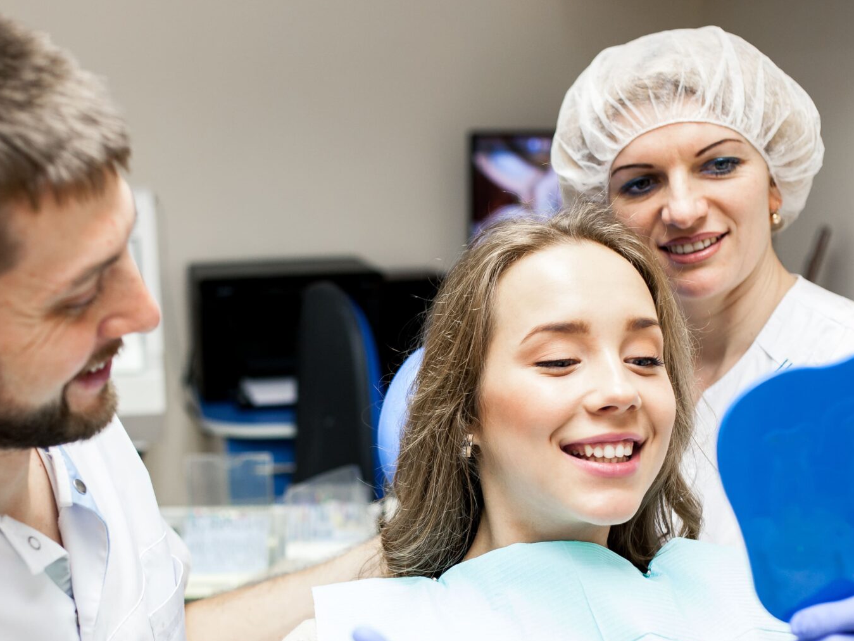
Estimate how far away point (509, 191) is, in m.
3.678
